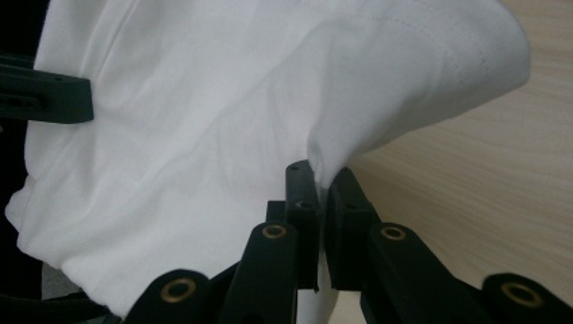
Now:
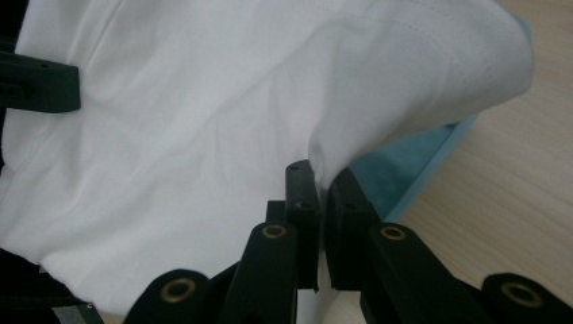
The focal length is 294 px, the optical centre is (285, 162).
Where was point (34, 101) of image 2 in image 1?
moved
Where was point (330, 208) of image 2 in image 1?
on the gripper
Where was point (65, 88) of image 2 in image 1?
moved
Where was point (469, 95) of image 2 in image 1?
moved
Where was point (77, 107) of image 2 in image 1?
moved
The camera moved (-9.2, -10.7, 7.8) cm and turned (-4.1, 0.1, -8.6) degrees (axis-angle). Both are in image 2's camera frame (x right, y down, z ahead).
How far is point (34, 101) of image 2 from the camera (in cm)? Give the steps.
In image 1: it moved, so can't triangulate
Depth ~ 13.6 cm
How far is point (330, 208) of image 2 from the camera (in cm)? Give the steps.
In image 1: it moves with the camera, so can't triangulate
Depth ~ 8.6 cm
